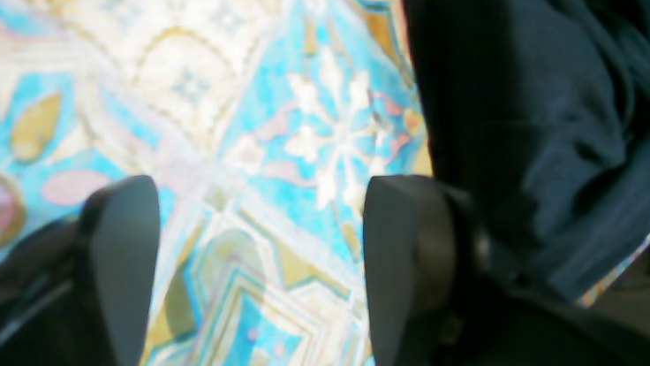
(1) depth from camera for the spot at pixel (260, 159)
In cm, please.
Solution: 16.1 cm
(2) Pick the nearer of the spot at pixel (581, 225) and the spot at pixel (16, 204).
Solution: the spot at pixel (16, 204)
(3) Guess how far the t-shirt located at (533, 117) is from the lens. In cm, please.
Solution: 21.4 cm
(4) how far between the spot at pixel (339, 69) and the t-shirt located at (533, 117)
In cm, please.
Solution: 8.6 cm
